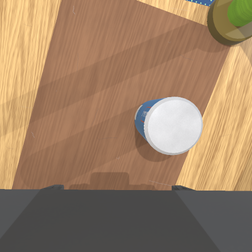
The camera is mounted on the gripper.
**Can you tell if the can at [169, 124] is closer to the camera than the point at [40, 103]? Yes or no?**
yes

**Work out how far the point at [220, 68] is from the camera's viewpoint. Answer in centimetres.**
30.4 cm

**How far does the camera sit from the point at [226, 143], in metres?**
0.323 m

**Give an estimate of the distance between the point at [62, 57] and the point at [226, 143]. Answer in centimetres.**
35.3 cm

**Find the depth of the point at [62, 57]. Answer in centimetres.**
28.2 cm

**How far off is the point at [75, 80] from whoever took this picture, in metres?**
0.289 m

